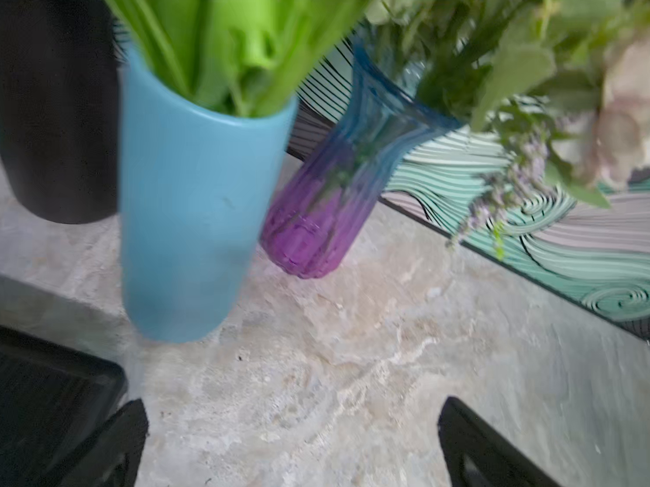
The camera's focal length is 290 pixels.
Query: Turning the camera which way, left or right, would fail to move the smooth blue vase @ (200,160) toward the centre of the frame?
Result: Right.
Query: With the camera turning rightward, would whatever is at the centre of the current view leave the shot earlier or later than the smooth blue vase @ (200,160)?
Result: Later.
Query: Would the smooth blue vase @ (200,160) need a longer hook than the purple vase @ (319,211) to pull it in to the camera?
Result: No.
